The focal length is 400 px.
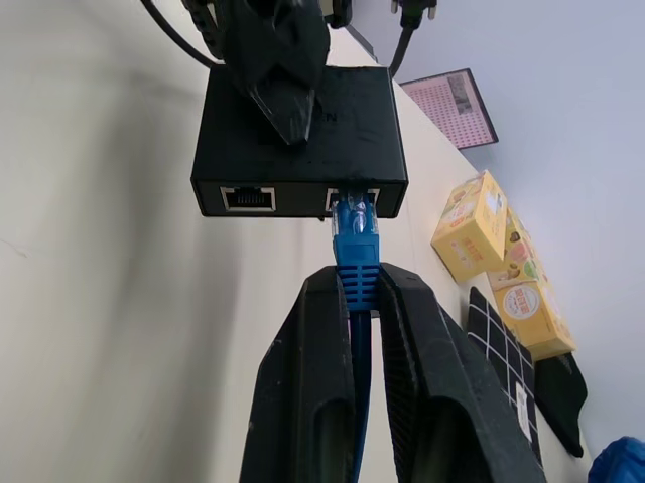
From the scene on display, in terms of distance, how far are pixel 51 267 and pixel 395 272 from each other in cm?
14.7

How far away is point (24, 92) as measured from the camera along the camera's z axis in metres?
0.192

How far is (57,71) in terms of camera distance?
0.211 meters

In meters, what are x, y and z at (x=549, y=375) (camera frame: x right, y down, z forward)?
(0.328, 0.190, 0.555)

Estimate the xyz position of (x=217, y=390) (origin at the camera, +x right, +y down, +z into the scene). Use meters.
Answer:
(-0.048, 0.073, 0.191)

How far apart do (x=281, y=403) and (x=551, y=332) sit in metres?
0.560

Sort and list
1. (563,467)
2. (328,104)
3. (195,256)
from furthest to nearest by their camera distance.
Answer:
(563,467) → (195,256) → (328,104)

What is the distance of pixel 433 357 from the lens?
63 millimetres

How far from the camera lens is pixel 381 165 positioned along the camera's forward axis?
0.118 meters

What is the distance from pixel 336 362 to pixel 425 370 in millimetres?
14

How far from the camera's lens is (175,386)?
17.7cm

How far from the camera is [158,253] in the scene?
0.668 ft

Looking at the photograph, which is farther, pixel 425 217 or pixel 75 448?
pixel 425 217

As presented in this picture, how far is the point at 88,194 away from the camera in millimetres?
190

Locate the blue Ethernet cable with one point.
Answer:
[355,235]

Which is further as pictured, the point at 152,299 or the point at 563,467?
the point at 563,467

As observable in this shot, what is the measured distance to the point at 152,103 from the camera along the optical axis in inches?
9.89

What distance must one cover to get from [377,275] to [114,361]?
128 mm
